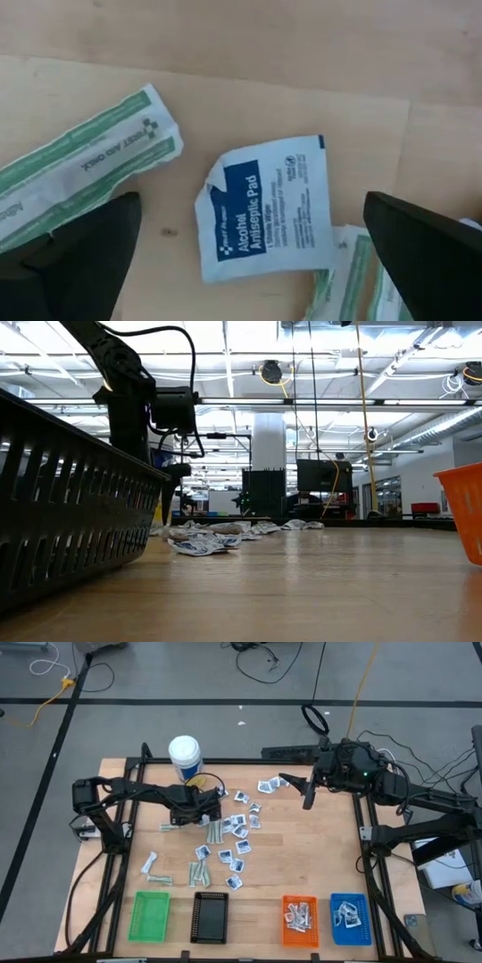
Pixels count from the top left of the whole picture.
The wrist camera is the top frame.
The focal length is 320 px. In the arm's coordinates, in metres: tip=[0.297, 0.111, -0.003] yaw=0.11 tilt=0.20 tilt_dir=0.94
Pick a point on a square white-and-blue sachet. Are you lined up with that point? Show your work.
Square white-and-blue sachet: pixel (267, 208)
Going straight down, the gripper lands at: (249, 199)
Gap right in the picture ~ 0.007 m
Gap up in the picture ~ -0.004 m
Picture right, in the arm's axes = (cos(yaw), sin(yaw)) = (cos(0.11), sin(0.11)) = (0.994, 0.110)
Picture up, in the arm's axes = (-sin(yaw), cos(yaw)) = (-0.110, 0.994)
Move = gap right * picture right + gap up * picture up = 0.007 * (0.994, 0.110) + (-0.004) * (-0.110, 0.994) = (0.007, -0.003) m
Target = tip + move = (0.297, 0.111) + (0.007, -0.003) = (0.304, 0.108) m
Distance to move = sqrt(0.007**2 + (-0.003)**2) = 0.008 m
Lined up (within 0.02 m)? 0.008 < 0.02, so yes
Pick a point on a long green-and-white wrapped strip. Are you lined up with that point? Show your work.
Long green-and-white wrapped strip: pixel (51, 188)
Going straight down, the gripper lands at: (249, 199)
Gap right in the picture ~ -0.065 m
Gap up in the picture ~ 0.007 m
Picture right, in the arm's axes = (cos(yaw), sin(yaw)) = (cos(0.11), sin(0.11)) = (0.994, 0.110)
Picture up, in the arm's axes = (-sin(yaw), cos(yaw)) = (-0.110, 0.994)
Move = gap right * picture right + gap up * picture up = -0.065 * (0.994, 0.110) + 0.007 * (-0.110, 0.994) = (-0.065, 0.000) m
Target = tip + move = (0.297, 0.111) + (-0.065, 0.000) = (0.232, 0.111) m
Distance to move = sqrt((-0.065)**2 + 0.000**2) = 0.065 m
Lined up (within 0.02 m)? 0.065 >= 0.02, so no
